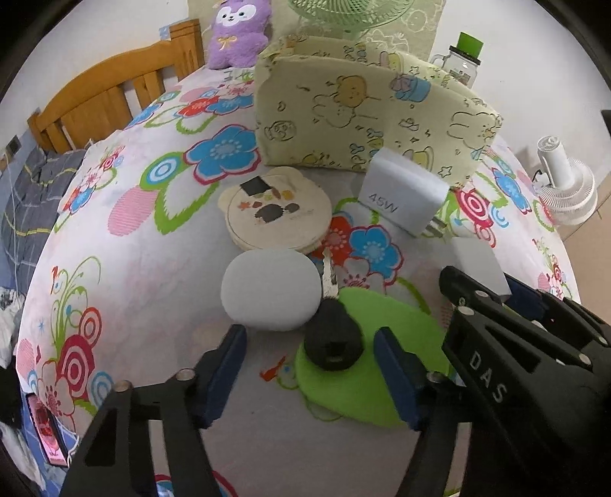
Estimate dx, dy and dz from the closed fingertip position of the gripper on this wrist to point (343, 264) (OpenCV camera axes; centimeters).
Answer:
(2.3, -3.7, 2.2)

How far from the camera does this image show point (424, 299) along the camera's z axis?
0.14 meters

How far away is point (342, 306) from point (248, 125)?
0.722ft

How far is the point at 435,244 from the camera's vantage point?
0.547 feet

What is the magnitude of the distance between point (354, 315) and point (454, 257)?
75 mm

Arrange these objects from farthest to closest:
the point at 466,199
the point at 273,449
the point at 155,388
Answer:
1. the point at 466,199
2. the point at 273,449
3. the point at 155,388

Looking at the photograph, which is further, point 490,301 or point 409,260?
point 409,260

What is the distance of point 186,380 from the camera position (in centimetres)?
6.8

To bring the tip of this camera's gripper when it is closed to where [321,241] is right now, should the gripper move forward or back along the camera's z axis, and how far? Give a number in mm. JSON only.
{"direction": "forward", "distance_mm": 28}

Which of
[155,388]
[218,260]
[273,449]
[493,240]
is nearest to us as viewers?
[155,388]

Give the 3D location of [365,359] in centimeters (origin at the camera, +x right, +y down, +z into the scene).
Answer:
(3.1, 5.0, 11.9)

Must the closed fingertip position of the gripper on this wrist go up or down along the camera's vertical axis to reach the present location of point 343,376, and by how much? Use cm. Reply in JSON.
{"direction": "down", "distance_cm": 2.3}

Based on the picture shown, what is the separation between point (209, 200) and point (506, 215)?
0.31 meters

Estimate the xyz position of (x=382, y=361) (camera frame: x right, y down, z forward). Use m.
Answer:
(0.034, 0.044, 0.100)

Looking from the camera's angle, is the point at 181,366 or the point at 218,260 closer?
the point at 181,366

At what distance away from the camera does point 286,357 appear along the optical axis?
0.12 metres

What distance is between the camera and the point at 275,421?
10.7cm

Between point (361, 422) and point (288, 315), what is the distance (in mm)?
75

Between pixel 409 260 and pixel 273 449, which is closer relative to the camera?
pixel 273 449

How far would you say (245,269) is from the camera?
0.13 metres

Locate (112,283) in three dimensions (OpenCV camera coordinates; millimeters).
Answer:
(-149, 12, 132)

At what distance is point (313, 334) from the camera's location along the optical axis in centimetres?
11.4

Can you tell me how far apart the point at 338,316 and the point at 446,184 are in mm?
117

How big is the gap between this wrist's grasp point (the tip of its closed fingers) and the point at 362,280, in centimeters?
4.8

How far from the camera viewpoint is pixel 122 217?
15.8cm

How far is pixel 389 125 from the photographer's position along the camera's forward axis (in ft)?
0.46

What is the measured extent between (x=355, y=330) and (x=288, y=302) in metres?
0.04
